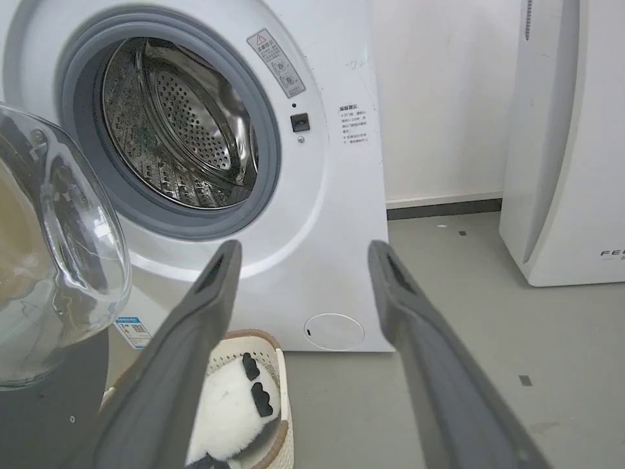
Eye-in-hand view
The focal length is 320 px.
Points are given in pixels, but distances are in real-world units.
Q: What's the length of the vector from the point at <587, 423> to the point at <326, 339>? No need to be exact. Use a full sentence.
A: Taking depth into account, the point at <587, 423> and the point at <326, 339> are 43 cm apart.
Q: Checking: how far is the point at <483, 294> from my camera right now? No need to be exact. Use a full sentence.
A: In this image, the depth of the point at <483, 294> is roughly 74 cm.
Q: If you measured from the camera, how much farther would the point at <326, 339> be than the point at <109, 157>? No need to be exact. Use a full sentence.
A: The distance from the camera to the point at <326, 339> exceeds that to the point at <109, 157> by 9 cm.
